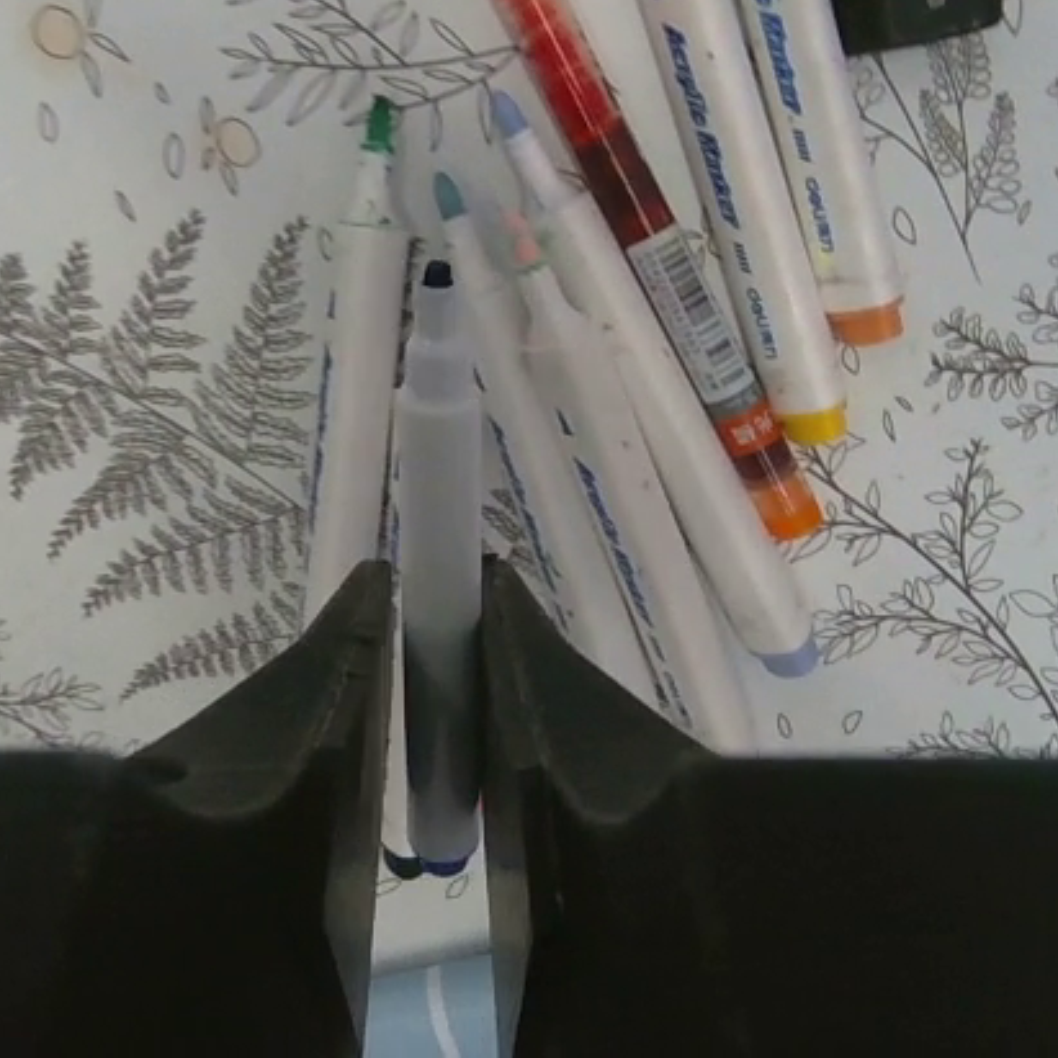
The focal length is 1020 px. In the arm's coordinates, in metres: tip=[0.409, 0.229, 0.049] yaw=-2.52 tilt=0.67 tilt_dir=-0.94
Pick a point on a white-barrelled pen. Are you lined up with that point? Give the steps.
White-barrelled pen: at (438, 444)
Going straight down, the gripper lands at: (434, 581)
Gap right in the image: about 0.001 m
Gap up in the image: about 0.027 m
Image right, in the arm's axes = (cos(yaw), sin(yaw)) = (cos(-2.52), sin(-2.52)) = (-0.813, -0.582)
Image up, in the arm's axes = (-sin(yaw), cos(yaw)) = (0.582, -0.813)
Move = gap right * image right + gap up * image up = 0.001 * (-0.813, -0.582) + 0.027 * (0.582, -0.813) = (0.015, -0.023) m
New position = tip + move = (0.409, 0.229) + (0.015, -0.023) = (0.424, 0.206) m
Distance to move = sqrt(0.015^2 + (-0.023)^2) = 0.027 m
Lined up (within 0.02 m)? 0.027 >= 0.02, so no
